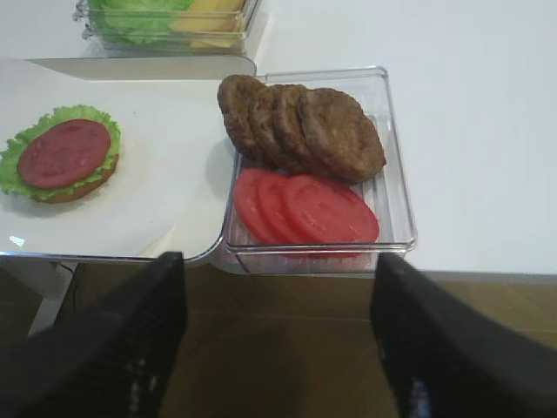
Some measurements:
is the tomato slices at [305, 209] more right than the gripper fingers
Yes
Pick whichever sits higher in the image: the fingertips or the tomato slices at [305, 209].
The tomato slices at [305, 209]
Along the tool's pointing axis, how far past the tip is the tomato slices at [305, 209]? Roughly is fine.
7 in
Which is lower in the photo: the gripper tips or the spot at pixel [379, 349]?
The spot at pixel [379, 349]
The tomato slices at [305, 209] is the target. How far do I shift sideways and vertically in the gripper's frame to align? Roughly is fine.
Right by 1 in; down by 2 in
